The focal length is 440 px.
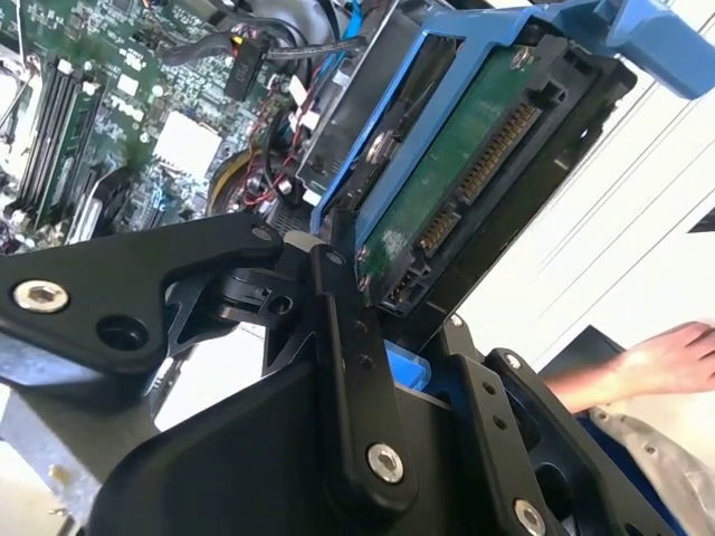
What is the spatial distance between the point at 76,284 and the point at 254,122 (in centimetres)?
33.5

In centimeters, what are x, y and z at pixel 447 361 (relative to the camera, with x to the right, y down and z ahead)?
(2.3, 2.3, 10.9)

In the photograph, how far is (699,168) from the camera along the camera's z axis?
0.417 m

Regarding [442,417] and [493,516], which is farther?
[442,417]

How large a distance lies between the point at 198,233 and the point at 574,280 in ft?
1.597

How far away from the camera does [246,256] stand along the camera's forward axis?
0.327 feet

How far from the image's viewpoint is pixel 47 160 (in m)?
0.385

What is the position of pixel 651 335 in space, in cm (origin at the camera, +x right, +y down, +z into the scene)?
(43.4, 10.2, 64.2)

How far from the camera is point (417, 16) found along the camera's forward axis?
224mm

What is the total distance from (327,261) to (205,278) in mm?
31

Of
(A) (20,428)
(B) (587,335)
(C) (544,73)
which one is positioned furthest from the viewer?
(B) (587,335)

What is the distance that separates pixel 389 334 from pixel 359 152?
0.293ft

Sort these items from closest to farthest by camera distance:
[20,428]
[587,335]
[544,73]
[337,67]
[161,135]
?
[20,428], [544,73], [337,67], [161,135], [587,335]

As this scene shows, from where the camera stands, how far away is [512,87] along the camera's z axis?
3.86 inches

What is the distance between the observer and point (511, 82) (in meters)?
0.099

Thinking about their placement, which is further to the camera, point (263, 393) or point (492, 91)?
point (492, 91)

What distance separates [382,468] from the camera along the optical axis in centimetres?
6.6

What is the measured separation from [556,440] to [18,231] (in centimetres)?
48.6

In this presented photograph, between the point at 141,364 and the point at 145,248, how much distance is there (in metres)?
0.028

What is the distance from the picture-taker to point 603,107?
0.294 ft

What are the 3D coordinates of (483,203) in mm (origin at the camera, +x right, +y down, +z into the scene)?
(30, -14, 103)

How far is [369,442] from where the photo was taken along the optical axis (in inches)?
2.69
